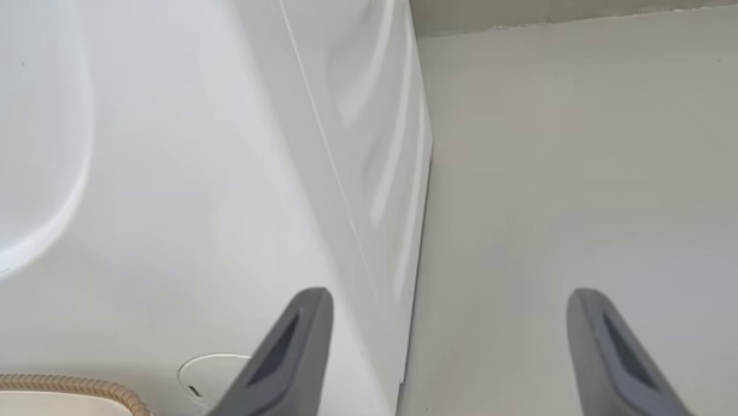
What's farther from the viewpoint: the point at column 649, row 23 or the point at column 332, row 265? point at column 649, row 23
How far does the camera sit from the point at column 689, row 192 (millimeters)? Just the number. 609
How far is it from the point at column 332, row 265 over to the point at column 487, row 264 (millimeters)? Just the number. 287
From where this photo was taken, how far away is the point at column 263, row 289 (millimeters)? Just the number. 375
I want the depth gap: how far behind the point at column 274, row 386 is the point at column 329, row 124 (millimeters)? Just the number. 276
Depth reading at the point at column 487, row 264 (millimeters)? Just the number. 603
